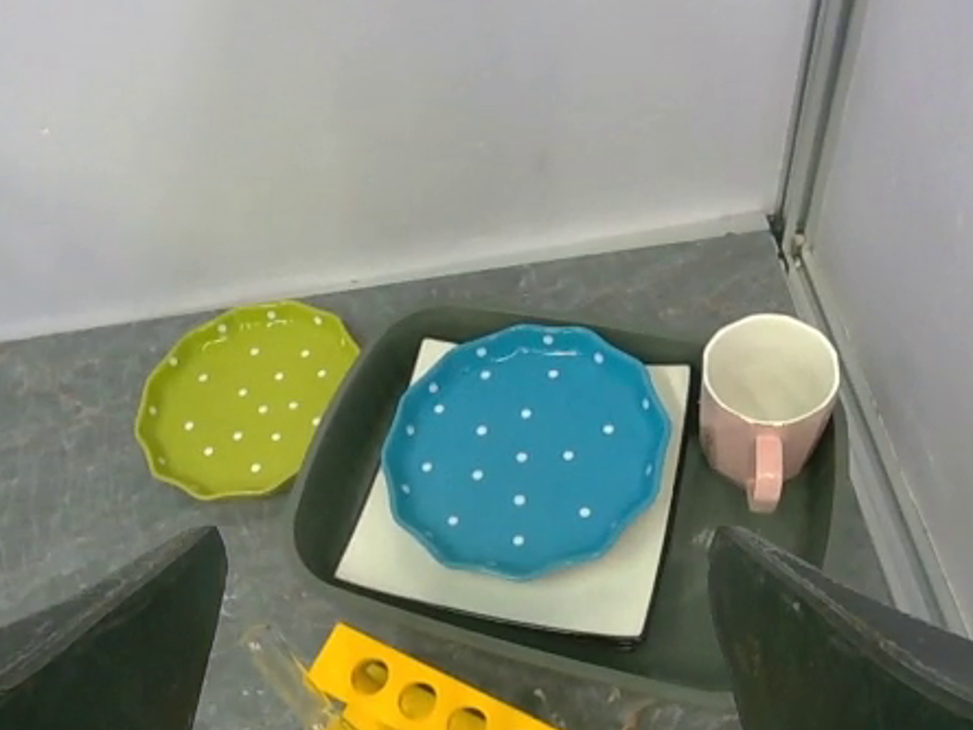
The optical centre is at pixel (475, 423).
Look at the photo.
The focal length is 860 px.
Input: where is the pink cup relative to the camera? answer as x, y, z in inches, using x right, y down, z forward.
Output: 7.5, -0.8, 21.9
